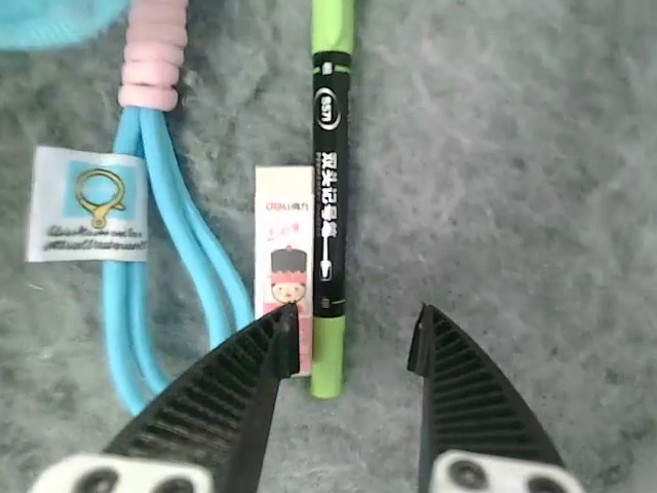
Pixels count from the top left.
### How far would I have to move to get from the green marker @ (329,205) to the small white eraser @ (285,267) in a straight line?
2.1 cm

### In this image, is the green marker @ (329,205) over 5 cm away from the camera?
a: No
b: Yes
b

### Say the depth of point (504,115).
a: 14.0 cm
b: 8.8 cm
a

